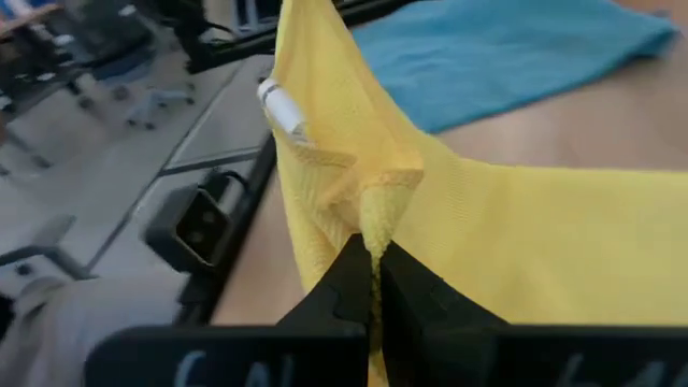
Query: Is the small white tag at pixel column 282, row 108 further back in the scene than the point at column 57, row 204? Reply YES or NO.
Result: NO
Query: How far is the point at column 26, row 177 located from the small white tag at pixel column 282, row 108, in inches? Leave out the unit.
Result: 165.0
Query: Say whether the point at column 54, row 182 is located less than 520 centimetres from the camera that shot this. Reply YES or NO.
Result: YES
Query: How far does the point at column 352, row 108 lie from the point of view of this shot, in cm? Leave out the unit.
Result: 12.7
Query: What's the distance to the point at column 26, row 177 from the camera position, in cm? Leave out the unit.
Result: 315.8
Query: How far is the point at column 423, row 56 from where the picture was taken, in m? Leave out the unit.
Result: 0.373
